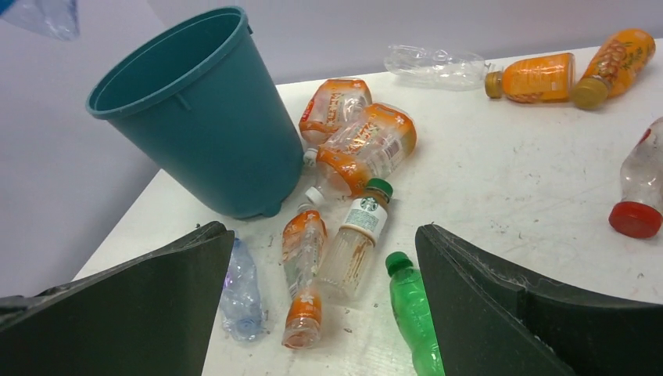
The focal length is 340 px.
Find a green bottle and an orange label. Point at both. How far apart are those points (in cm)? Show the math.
Green bottle: at (410, 309), depth: about 34.5 cm
Orange label: at (622, 56), depth: about 45.2 cm
Offset in the image plane: about 43.3 cm
Depth offset = 45.2 - 34.5 = 10.7 cm
Straight-line distance = sqrt(offset in the image plane^2 + depth offset^2) = sqrt(43.3^2 + 10.7^2) = 44.6 cm
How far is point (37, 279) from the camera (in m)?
0.653
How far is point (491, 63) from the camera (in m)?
0.576
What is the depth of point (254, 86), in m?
0.449
